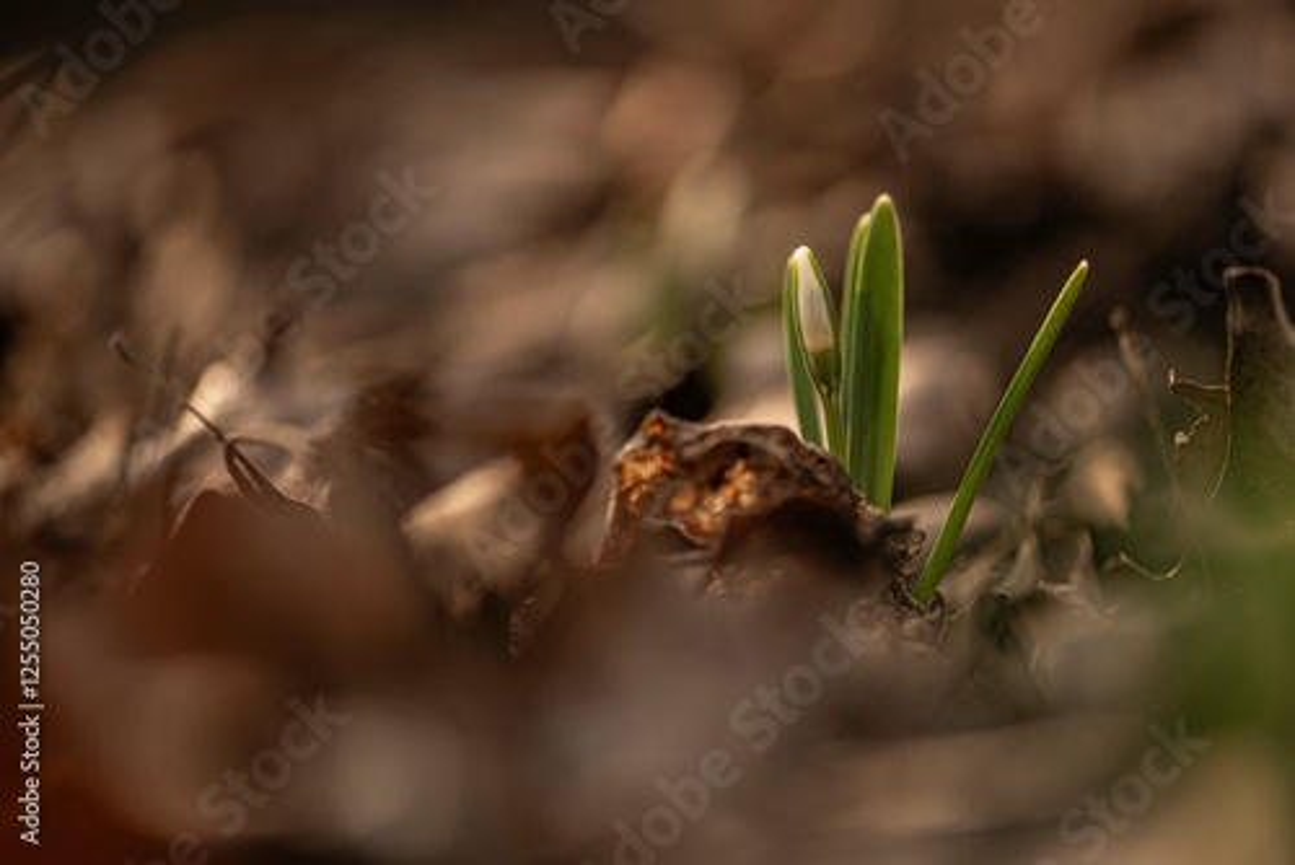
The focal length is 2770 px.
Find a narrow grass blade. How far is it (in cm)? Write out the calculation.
Pixel: (998, 436)
Edges: (918, 602), (1081, 262)
Span in pixels = sqrt((1081 - 918)^2 + (602 - 262)^2) = 377 px
Physical span: about 5.5 cm
Distance from the camera = focal length * physical span / span in pixels = 2770 * 5.5 / 377 = 40.4 cm
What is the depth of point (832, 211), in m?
0.581
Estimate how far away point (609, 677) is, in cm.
34.7
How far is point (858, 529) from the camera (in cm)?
37.5
